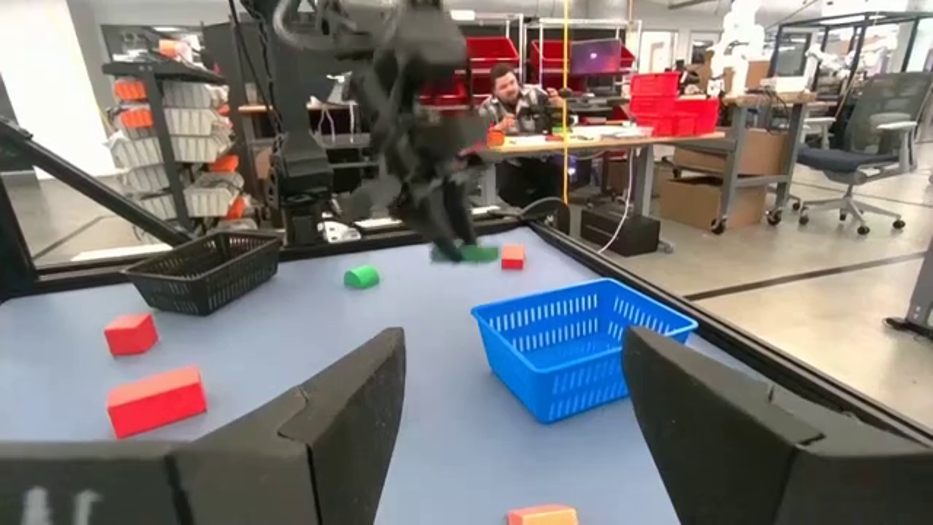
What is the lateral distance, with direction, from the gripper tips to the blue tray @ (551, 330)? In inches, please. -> right by 2.6
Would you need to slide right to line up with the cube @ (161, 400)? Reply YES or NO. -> NO.
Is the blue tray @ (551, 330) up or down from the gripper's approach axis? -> down
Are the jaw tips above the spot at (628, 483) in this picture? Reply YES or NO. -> YES.
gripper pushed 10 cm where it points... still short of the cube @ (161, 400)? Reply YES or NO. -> YES.
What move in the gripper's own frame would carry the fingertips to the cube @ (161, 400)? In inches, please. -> left by 9.5; down by 6.3; forward by 7.6
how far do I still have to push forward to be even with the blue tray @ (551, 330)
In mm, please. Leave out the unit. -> 290
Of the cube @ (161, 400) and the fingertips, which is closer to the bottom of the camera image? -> The cube @ (161, 400).
